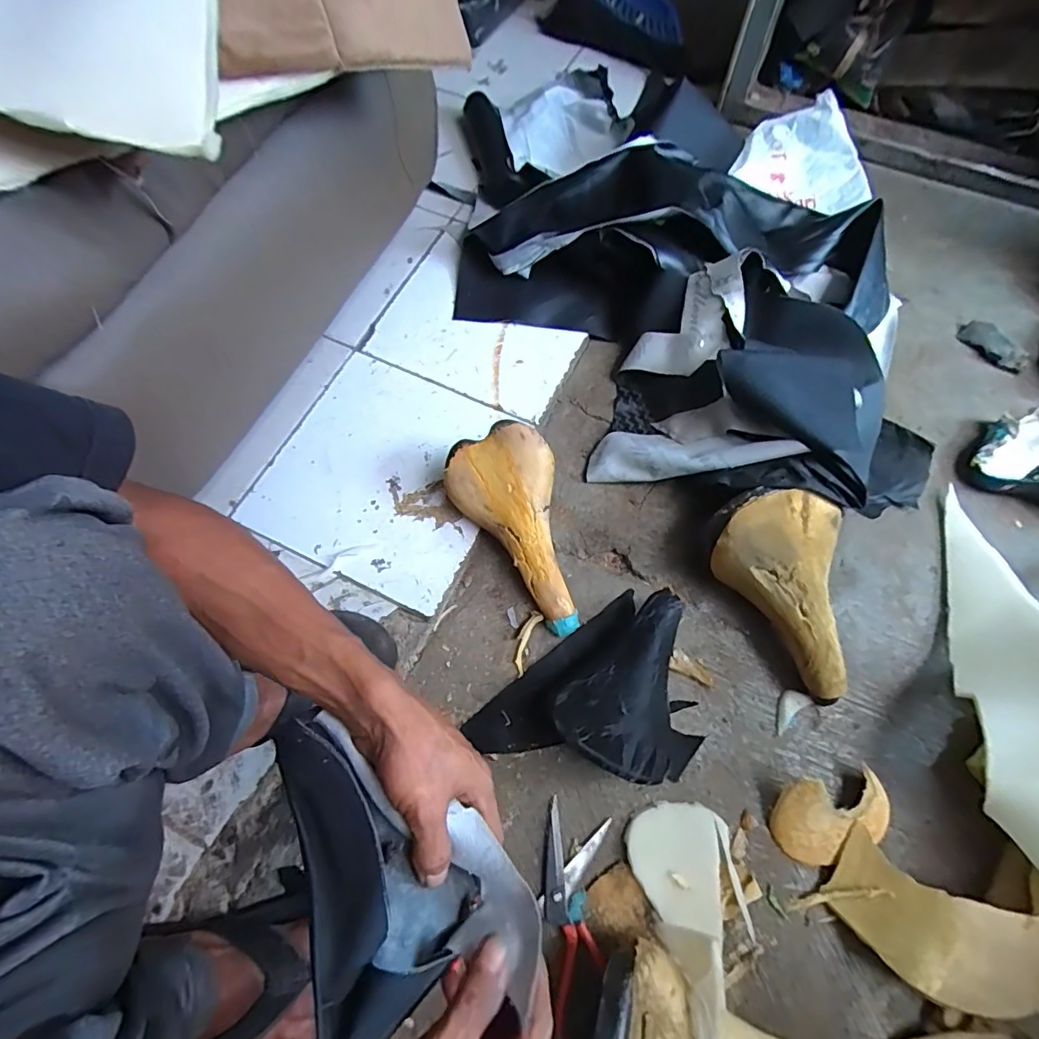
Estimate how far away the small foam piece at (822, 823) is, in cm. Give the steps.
Endpoints: (769, 816), (890, 816)
Physical size ~ 12.1 cm
Apparent size = 890 - 769 = 121 px
Focal length ~ 520 px
Depth = focal length * physical size / apparent size = 520 * 12.1 / 121 = 52.0 cm
